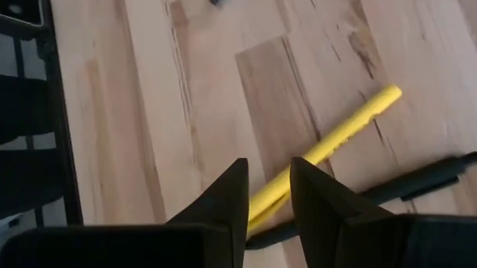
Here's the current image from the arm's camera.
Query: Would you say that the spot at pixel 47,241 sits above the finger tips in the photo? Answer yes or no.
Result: No.
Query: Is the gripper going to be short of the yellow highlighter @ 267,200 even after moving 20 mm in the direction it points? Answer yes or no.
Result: Yes.
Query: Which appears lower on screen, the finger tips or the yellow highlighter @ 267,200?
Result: The yellow highlighter @ 267,200.
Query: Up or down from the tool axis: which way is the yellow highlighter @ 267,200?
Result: Down.
